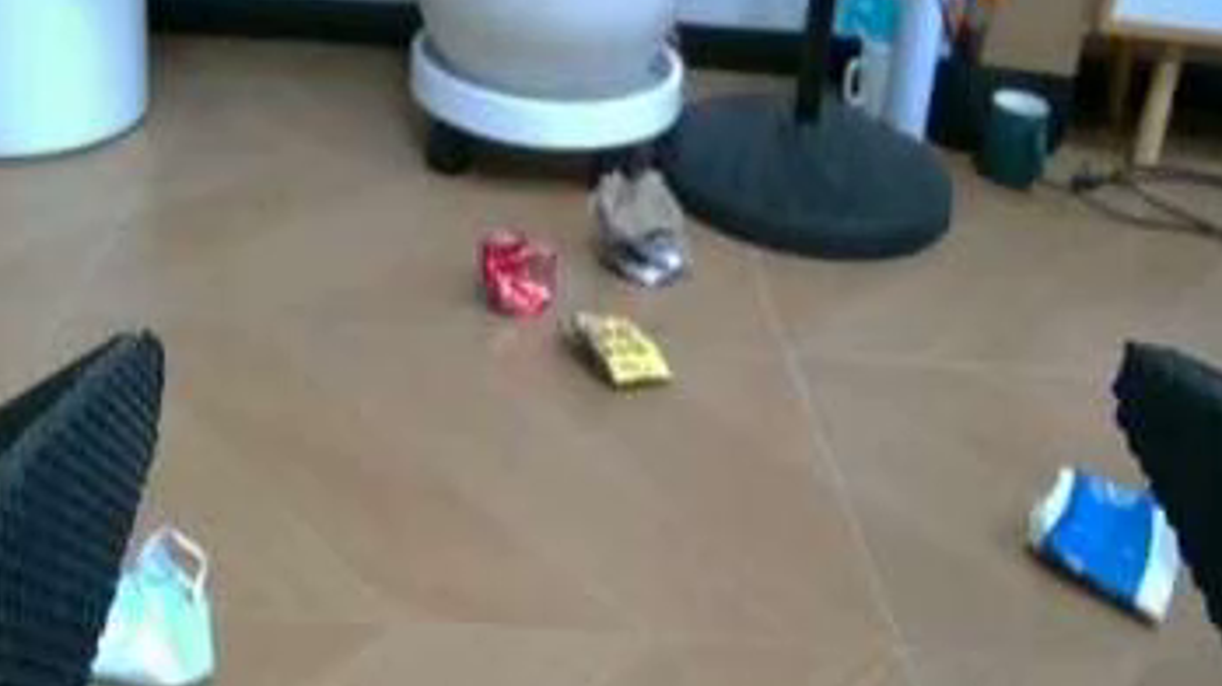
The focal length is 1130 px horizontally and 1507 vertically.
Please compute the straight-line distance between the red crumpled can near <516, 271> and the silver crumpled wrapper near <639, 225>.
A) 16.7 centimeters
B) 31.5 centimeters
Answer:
A
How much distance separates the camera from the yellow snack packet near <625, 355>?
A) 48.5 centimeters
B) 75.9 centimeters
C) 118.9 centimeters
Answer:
C
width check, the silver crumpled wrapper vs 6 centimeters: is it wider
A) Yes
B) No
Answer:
A
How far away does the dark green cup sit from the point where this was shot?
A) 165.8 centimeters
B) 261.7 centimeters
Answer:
A
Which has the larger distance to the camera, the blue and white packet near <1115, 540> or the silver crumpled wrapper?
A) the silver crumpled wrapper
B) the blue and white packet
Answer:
A
